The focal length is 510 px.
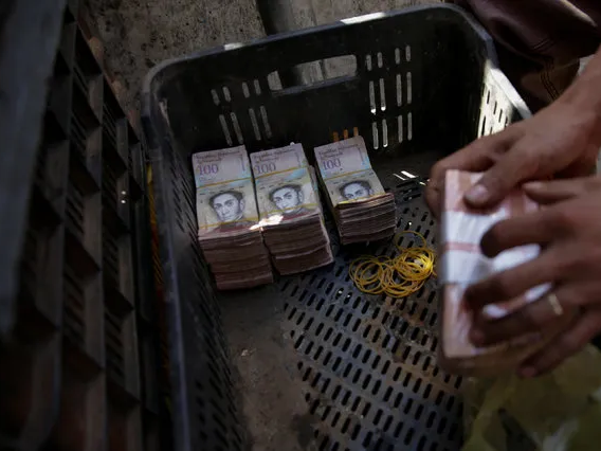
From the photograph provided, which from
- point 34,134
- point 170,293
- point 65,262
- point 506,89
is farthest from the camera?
point 506,89

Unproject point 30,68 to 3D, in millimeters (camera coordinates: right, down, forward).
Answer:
(-243, -142, 460)

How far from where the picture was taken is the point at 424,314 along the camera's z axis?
33.3 inches

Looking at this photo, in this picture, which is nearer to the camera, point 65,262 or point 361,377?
point 65,262

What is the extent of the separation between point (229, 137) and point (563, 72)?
2.09 ft

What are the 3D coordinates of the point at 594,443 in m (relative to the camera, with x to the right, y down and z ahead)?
(0.35, 0.26, 0.59)

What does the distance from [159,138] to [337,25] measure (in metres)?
0.35

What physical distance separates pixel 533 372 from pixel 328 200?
519 millimetres

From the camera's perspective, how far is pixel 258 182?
0.92m

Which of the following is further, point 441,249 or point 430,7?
point 430,7

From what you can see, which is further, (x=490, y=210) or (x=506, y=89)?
(x=506, y=89)

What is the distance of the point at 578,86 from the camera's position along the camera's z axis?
623mm

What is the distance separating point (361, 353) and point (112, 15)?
3.04ft

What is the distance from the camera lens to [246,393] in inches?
31.6

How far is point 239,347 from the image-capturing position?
85cm

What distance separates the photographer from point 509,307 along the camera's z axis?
47 centimetres

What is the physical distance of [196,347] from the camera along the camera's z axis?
0.62 metres

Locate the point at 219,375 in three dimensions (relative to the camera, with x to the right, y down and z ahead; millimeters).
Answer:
(-114, 212, 717)

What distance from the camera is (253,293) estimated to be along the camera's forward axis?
0.90 metres

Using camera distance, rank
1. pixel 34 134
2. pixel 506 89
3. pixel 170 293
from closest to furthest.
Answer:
pixel 34 134 → pixel 170 293 → pixel 506 89

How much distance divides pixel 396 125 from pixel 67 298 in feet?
2.32

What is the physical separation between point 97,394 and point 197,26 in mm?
994

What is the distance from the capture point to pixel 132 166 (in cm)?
80
